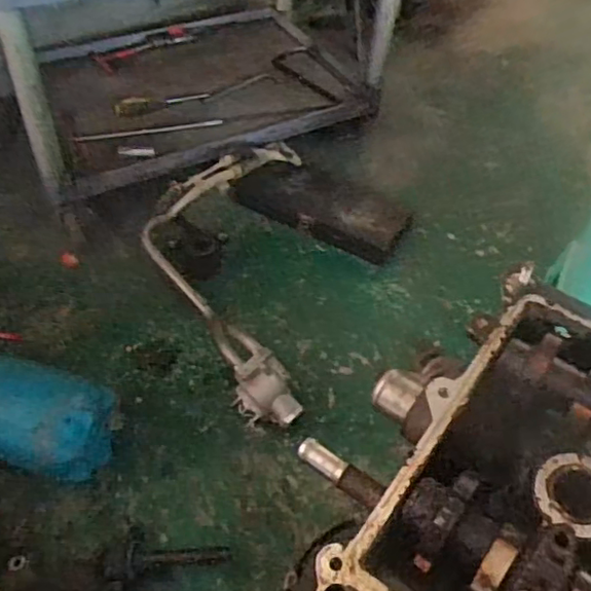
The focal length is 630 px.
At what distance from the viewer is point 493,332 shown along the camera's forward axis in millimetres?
363

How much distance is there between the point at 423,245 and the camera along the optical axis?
1.19 meters

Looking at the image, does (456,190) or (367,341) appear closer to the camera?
(367,341)

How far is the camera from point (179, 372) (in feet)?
3.15

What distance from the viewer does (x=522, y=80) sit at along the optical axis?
1593 mm

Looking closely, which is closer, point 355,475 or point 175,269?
point 355,475

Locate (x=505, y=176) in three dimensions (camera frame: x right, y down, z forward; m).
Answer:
(0.446, -0.253, 1.352)

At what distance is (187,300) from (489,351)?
0.70 meters

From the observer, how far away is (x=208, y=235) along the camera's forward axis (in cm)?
111.2

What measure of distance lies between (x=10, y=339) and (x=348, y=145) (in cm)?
73.3

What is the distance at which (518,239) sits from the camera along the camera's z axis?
1210 mm

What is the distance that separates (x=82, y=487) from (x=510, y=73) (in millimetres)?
1387

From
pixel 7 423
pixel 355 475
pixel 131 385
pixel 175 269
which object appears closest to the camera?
pixel 355 475

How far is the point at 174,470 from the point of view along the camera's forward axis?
877 mm

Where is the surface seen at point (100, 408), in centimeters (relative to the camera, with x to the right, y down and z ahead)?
(-27.3, 15.8, 88.6)

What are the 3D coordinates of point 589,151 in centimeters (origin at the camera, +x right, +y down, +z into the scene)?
(64.0, -31.3, 138.7)

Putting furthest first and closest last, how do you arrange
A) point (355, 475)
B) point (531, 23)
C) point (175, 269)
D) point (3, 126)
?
point (531, 23) → point (3, 126) → point (175, 269) → point (355, 475)

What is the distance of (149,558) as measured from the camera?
2.529 feet

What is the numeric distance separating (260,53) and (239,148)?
39.8 cm

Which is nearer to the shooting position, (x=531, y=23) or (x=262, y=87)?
(x=262, y=87)

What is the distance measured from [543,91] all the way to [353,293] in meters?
0.85

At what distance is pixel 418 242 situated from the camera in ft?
3.91

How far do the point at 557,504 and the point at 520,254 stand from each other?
94.5 cm
